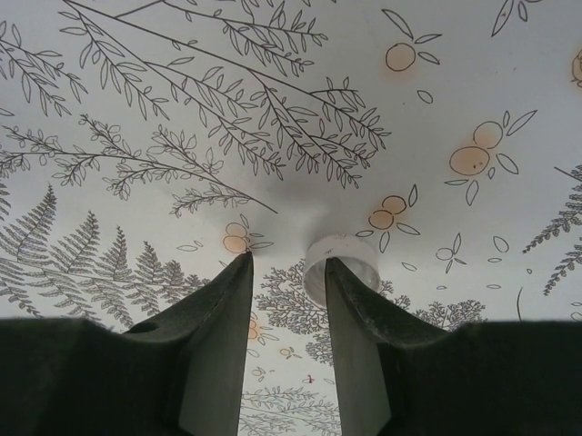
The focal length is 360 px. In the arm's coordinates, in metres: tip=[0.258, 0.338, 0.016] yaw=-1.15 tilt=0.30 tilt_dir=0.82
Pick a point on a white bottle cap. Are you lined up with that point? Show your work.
White bottle cap: pixel (350, 255)
Where the gripper would land: (290, 254)
Gap right in the picture ≈ 0.025 m
Gap up in the picture ≈ 0.005 m
Picture right, in the arm's axes = (cos(yaw), sin(yaw)) = (cos(-1.15), sin(-1.15)) = (0.408, -0.913)
Picture up, in the arm's axes = (-sin(yaw), cos(yaw)) = (0.913, 0.408)
Move = gap right · picture right + gap up · picture up = 0.025 · (0.408, -0.913) + 0.005 · (0.913, 0.408) = (0.015, -0.021) m
Goal = tip + move = (0.258, 0.338) + (0.015, -0.021) = (0.273, 0.317) m
Length of the move = √(0.015² + (-0.021)²) = 0.026 m
Lined up (within 0.02 m)? 0.026 ≥ 0.02, so no
